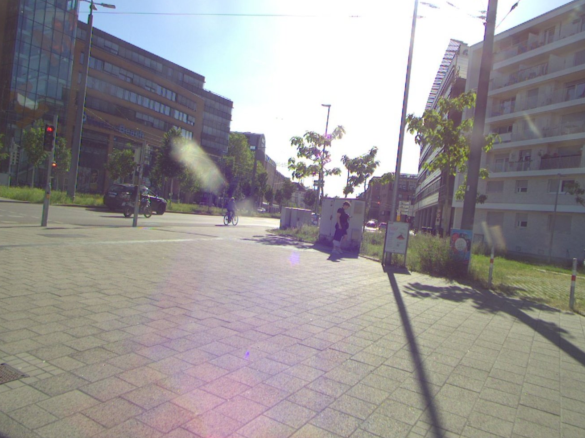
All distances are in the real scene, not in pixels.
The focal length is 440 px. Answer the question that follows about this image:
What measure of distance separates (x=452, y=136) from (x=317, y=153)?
9340 millimetres

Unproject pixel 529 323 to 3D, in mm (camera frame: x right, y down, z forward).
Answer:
(3640, 1544, 6708)

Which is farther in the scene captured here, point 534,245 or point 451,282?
point 534,245

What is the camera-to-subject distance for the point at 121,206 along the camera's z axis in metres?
23.7

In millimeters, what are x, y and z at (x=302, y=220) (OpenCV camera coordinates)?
(602, 98, 27390)

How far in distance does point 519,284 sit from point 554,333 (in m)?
6.14

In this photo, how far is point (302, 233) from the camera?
23.6m

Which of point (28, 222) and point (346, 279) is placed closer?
point (346, 279)

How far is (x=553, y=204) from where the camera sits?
123ft

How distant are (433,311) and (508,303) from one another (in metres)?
2.41

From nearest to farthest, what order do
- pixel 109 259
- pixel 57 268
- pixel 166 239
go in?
pixel 57 268 < pixel 109 259 < pixel 166 239

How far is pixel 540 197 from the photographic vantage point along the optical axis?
3885 cm

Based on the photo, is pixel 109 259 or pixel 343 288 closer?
pixel 343 288

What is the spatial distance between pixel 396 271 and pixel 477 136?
415 centimetres

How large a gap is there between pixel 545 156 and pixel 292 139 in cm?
2678

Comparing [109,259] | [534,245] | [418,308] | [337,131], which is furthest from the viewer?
[534,245]

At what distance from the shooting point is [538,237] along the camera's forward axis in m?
39.2

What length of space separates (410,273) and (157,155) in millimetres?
28732

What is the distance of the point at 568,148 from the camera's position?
37.5 metres

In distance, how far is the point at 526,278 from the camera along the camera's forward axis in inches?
543

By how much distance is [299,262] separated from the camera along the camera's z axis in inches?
448

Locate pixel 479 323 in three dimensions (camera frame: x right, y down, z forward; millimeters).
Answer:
(2709, 1464, 6360)

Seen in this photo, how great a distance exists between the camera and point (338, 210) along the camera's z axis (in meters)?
17.3
